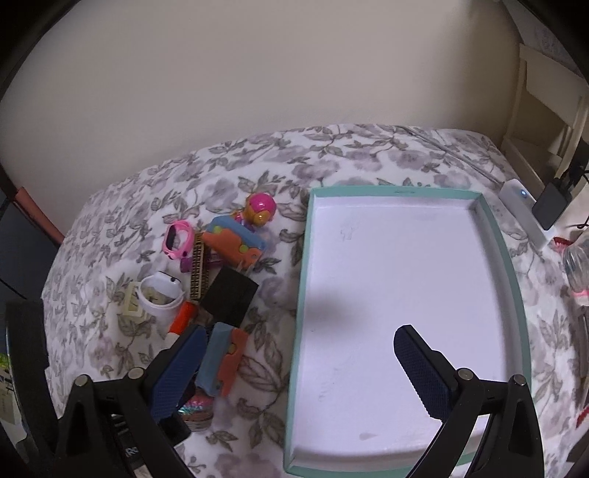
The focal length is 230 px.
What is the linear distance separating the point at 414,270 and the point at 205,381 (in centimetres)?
22.8

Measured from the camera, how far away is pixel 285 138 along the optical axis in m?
0.399

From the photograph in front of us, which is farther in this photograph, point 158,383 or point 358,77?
point 358,77

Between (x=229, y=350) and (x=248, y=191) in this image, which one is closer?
(x=229, y=350)

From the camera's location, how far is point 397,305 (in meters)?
0.202

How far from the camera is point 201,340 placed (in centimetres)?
9.7

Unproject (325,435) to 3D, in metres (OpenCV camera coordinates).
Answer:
(0.023, 0.153, 0.152)

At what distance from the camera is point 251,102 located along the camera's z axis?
38.4 centimetres

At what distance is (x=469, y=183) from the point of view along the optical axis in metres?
0.265

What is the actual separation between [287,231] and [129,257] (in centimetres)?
27.7

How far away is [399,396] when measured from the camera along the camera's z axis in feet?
0.518

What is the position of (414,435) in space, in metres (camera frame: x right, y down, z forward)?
(0.102, 0.155, 0.134)

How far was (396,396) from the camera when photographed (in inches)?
6.25

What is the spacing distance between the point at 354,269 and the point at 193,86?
0.492 metres

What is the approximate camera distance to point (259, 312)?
0.229 m

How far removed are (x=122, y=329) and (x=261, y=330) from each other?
8.91 inches

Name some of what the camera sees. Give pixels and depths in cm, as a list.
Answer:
- teal tray [300,302]: 19.5 cm
